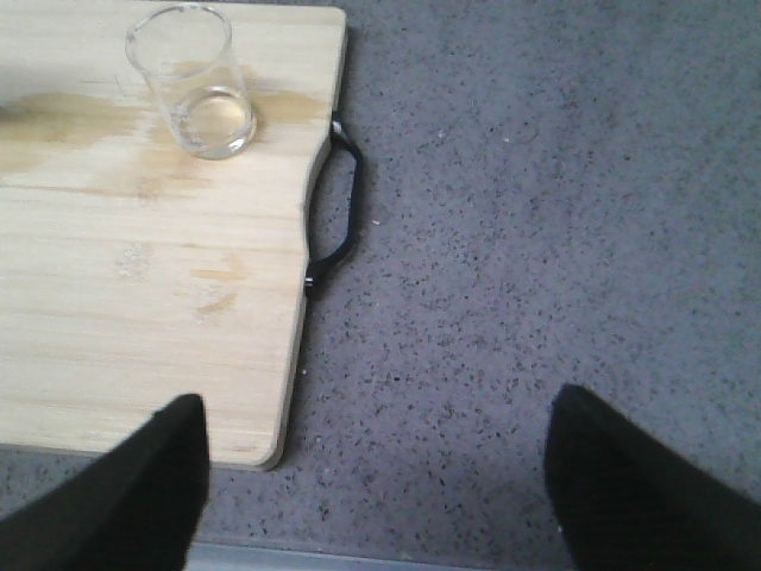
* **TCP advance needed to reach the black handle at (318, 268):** 0.17 m
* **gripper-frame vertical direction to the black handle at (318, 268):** Down
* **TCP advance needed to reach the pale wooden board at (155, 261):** 0.17 m
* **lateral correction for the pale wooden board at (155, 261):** Left
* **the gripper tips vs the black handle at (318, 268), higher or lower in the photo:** Lower
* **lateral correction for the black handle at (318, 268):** Left: 0.03 m
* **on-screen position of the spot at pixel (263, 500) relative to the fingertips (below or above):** Below
